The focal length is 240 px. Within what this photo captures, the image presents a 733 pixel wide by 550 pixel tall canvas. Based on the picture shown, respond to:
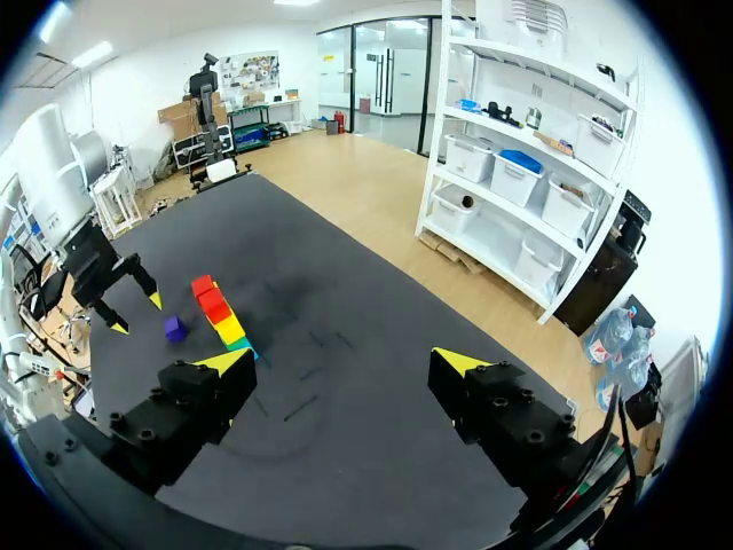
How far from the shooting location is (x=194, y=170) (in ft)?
7.303

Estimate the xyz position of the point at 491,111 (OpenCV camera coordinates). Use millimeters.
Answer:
(834, -922, 1037)

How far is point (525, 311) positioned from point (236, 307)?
1.550m

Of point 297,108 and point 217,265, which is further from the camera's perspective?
point 297,108

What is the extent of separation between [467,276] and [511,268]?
299 mm

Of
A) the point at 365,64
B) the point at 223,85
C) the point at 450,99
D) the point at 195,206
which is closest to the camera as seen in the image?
the point at 195,206

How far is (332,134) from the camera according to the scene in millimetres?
3640

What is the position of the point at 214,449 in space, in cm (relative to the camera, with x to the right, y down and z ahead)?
(-18.5, 24.8, 21.8)

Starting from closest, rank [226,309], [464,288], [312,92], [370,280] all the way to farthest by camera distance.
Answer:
1. [226,309]
2. [370,280]
3. [464,288]
4. [312,92]

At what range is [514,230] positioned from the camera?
4.957ft

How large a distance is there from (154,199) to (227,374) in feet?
10.927

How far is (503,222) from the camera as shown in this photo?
157.1 centimetres

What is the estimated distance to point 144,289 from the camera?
278 mm

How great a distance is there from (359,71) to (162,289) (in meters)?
4.045

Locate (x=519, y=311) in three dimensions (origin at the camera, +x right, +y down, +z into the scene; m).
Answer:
(1.043, 0.274, 1.224)

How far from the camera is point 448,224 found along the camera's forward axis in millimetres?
1488

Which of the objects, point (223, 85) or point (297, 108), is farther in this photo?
point (297, 108)

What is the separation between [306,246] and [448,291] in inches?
42.90

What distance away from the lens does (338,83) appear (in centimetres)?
319.1

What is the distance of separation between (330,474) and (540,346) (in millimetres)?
1400

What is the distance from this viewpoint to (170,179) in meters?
2.608

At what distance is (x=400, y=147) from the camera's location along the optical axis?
3240mm

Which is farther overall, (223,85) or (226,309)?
(223,85)
